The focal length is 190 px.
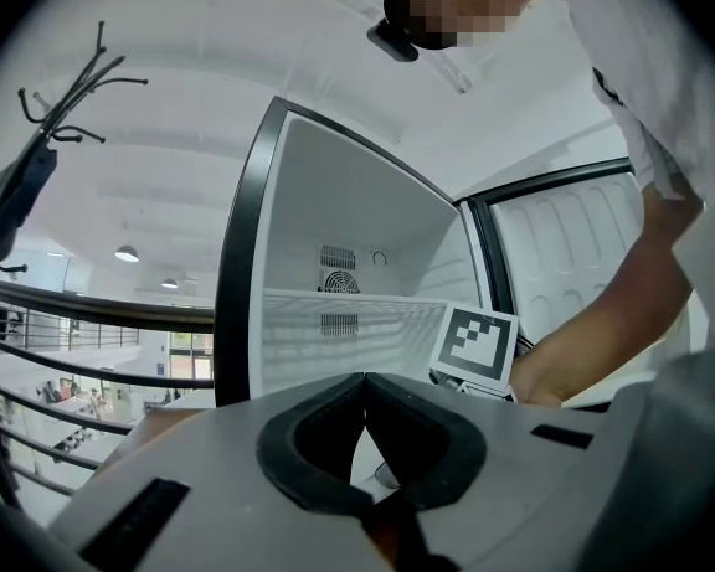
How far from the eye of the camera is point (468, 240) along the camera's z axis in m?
0.382

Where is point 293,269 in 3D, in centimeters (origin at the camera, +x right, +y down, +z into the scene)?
(-13.1, -3.3, 37.3)

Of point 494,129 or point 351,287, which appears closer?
point 351,287

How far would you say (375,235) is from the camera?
0.458 m

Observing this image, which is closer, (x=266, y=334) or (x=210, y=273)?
(x=266, y=334)

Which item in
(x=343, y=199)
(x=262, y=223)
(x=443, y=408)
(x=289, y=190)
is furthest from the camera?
(x=343, y=199)

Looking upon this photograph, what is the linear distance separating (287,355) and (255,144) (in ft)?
1.025

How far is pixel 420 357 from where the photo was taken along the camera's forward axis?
434 millimetres

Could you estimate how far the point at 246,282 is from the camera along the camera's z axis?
0.122 meters

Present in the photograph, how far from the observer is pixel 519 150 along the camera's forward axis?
1.284 meters

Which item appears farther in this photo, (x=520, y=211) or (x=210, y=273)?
(x=210, y=273)

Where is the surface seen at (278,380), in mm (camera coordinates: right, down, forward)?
(-138, 165, 296)

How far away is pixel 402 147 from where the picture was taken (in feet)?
8.546

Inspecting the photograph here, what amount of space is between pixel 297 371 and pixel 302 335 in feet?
0.218

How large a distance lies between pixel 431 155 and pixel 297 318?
288.3cm

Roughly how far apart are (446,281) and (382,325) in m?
0.186

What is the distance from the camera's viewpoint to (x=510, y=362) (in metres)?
0.110

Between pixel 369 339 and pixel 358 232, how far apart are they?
10.00 inches

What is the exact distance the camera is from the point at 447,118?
1943 millimetres

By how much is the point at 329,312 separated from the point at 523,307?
39.0 cm

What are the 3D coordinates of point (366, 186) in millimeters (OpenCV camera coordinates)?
(16, -178, 312)

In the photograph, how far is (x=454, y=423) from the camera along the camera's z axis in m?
0.054

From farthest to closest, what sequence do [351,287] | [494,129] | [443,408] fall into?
[494,129] > [351,287] > [443,408]
